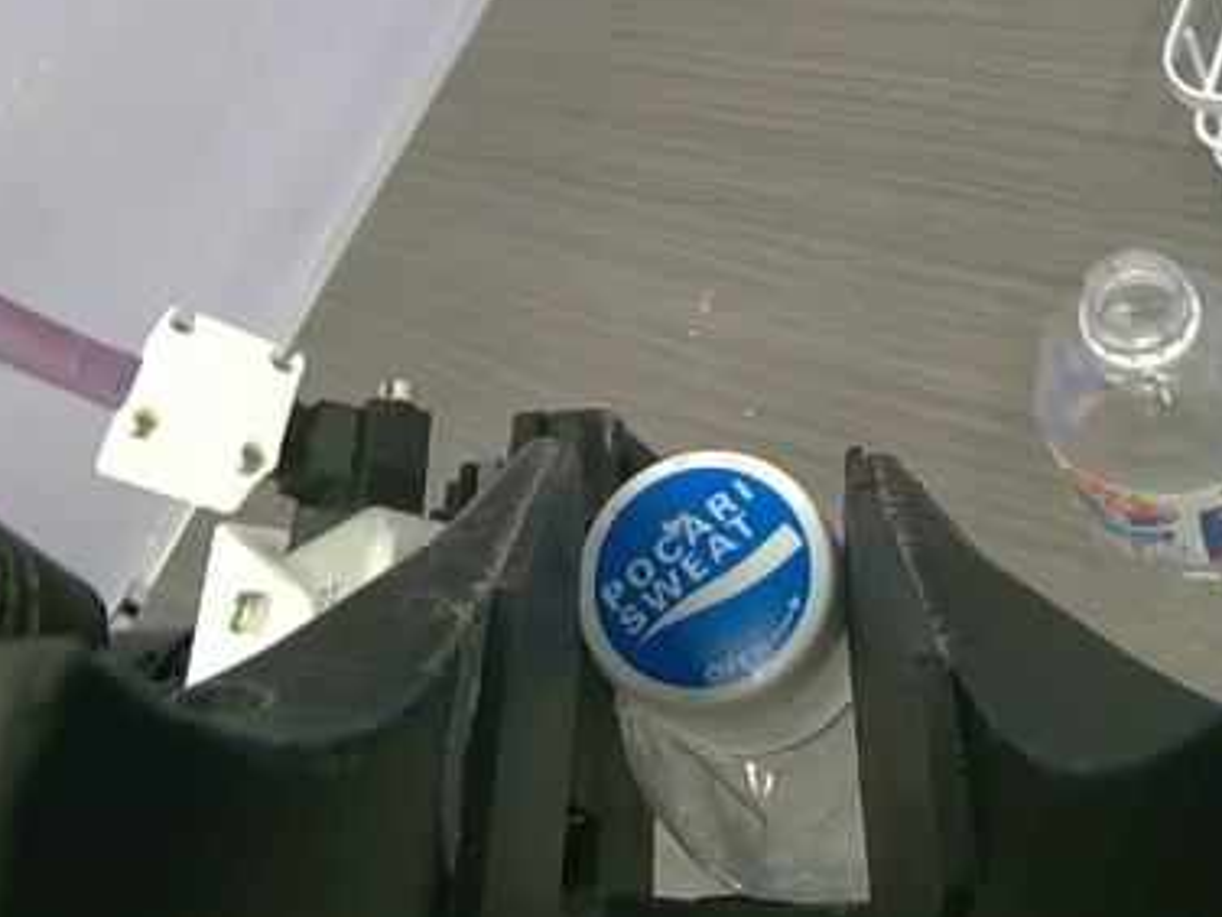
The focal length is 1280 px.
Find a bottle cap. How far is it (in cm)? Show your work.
Pixel: (710, 557)
Edge pixels: (698, 453), (722, 748)
Apparent span = √((722 − 698)² + (748 − 453)²) = 296 px
Actual span ≈ 3.1 cm
Distance = focal length × actual span / apparent span = 1280 × 3.1 / 296 = 13.4 cm
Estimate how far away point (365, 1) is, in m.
0.793
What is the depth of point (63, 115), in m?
0.653
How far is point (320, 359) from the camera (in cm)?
70.8
